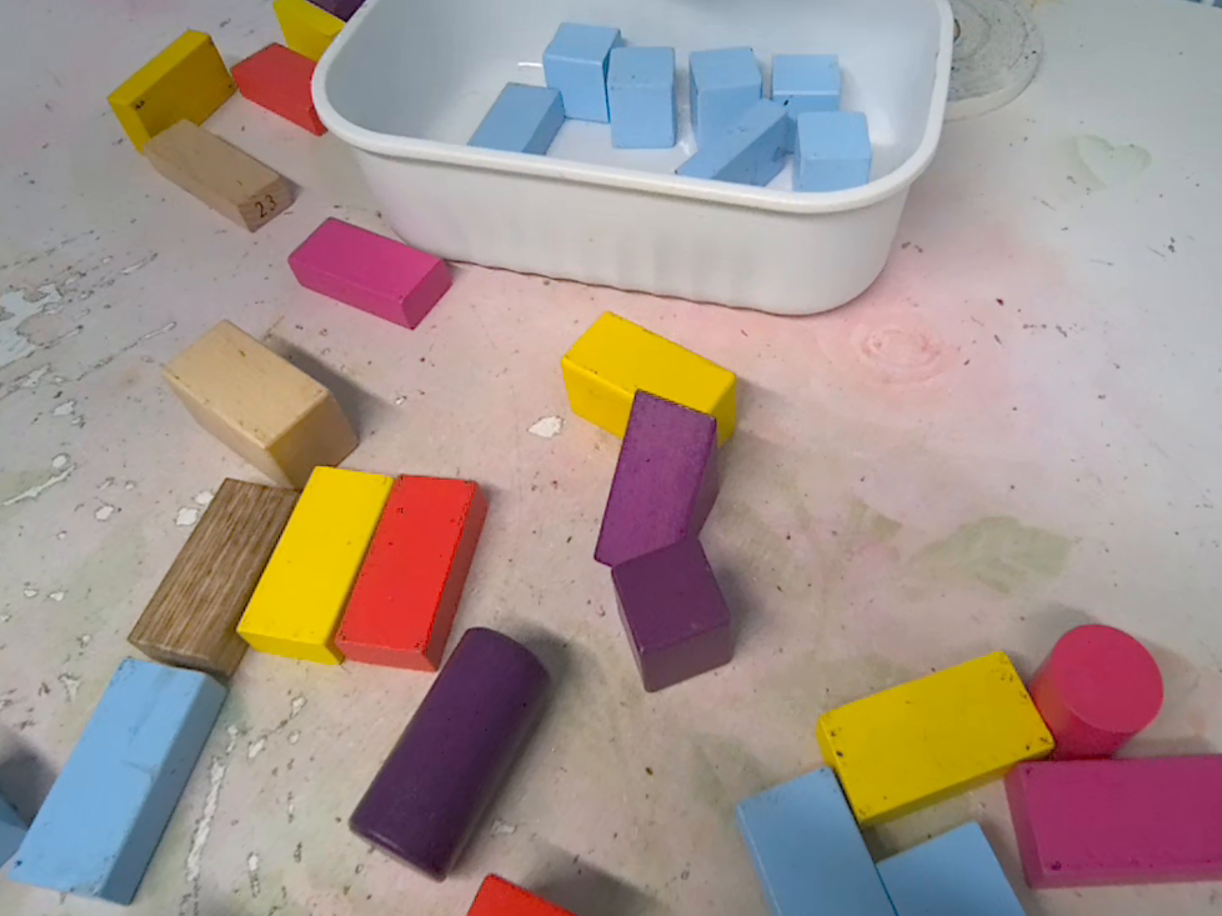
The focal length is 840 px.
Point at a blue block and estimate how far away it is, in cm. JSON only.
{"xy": [98, 829], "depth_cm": 23.2}
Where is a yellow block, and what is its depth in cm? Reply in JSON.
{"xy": [922, 741], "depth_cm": 23.7}
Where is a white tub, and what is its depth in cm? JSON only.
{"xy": [597, 215], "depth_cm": 31.9}
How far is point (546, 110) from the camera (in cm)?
39.7
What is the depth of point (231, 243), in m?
0.383
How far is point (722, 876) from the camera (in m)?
0.235
